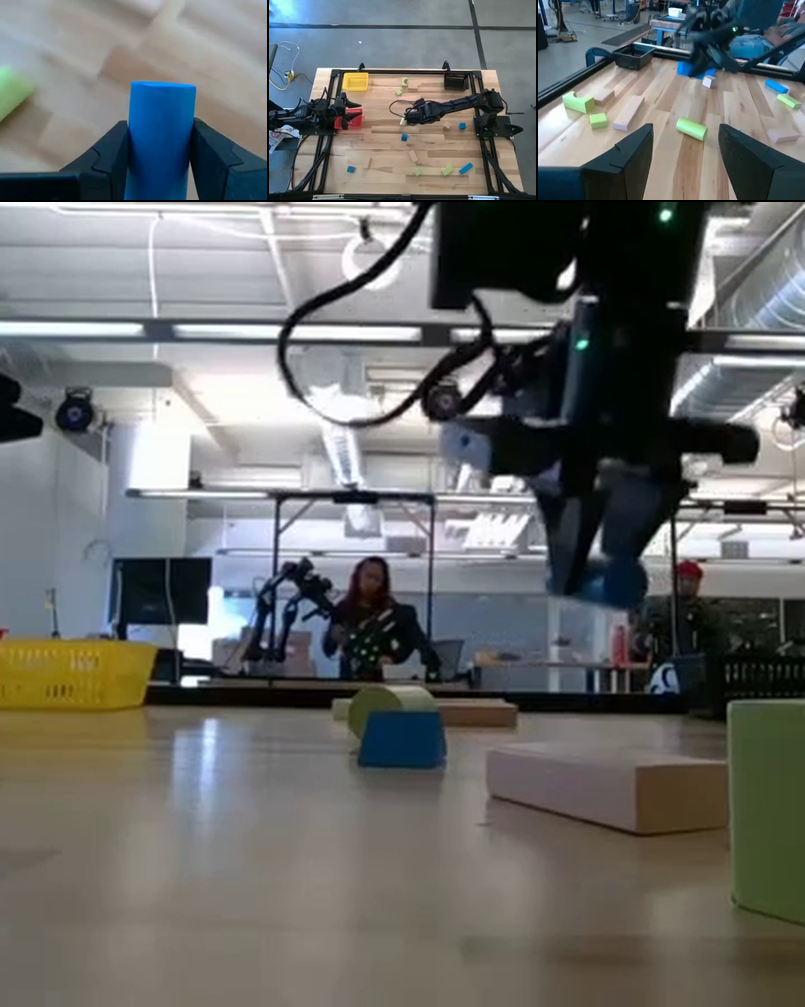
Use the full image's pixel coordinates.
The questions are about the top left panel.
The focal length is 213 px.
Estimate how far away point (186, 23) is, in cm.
21.6
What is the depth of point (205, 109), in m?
0.208
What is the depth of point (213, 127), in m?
0.207
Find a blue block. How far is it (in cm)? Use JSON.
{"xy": [161, 116], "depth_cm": 8.7}
